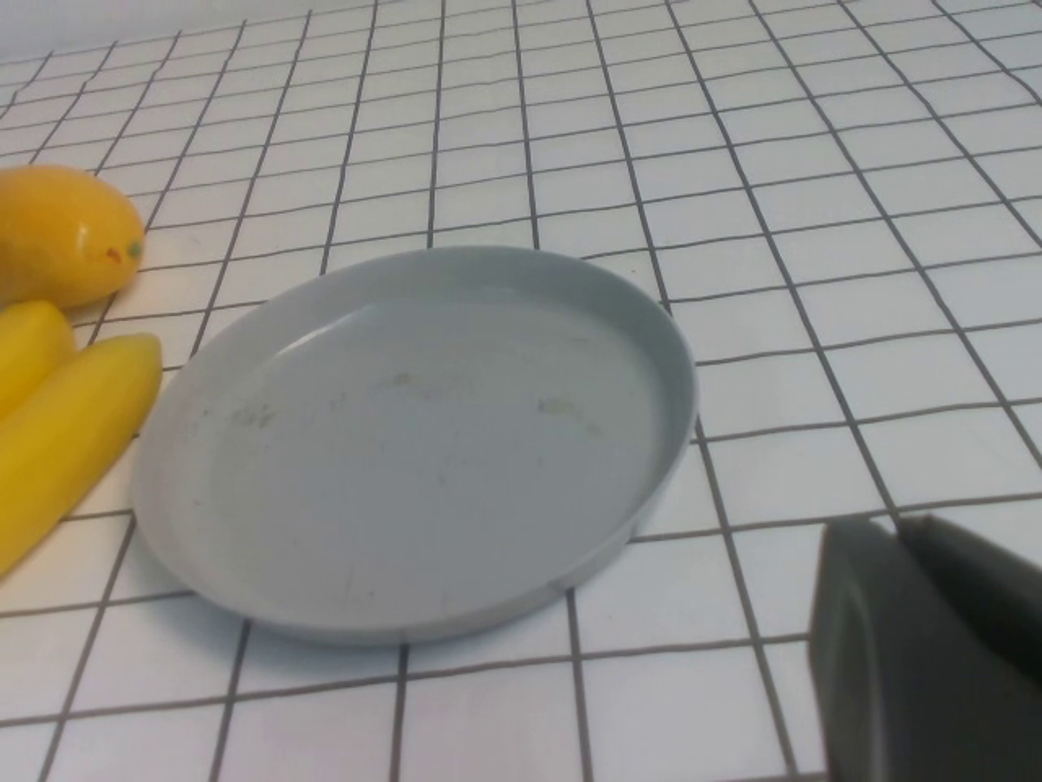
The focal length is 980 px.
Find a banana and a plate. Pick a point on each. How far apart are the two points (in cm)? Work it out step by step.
Banana: at (62, 439), depth ~ 33.3 cm
Plate: at (429, 439), depth ~ 35.4 cm
Difference in the image plane ~ 12.0 cm
Depth difference = 35.4 - 33.3 = 2.1 cm
Distance = sqrt(difference in the image plane**2 + depth difference**2) = sqrt(12.0**2 + 2.1**2) = 12.2 cm
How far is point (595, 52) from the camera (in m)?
0.62
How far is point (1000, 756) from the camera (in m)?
0.07
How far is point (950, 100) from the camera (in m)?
0.51
